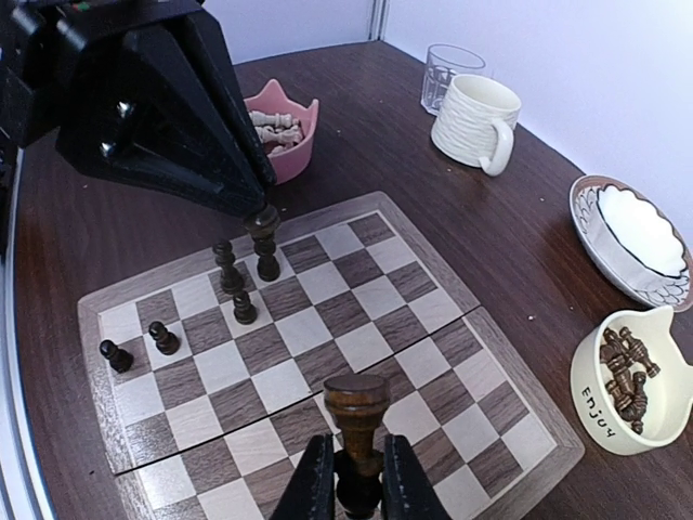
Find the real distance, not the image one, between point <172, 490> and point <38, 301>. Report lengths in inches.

I get 8.7 in.

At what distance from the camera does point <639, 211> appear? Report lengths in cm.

Looks like 35.8 cm.

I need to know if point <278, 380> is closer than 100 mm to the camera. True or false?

False

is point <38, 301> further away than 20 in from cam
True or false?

False

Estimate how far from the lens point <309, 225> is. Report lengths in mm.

I'd estimate 305 mm.

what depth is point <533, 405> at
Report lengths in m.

About 0.224 m.

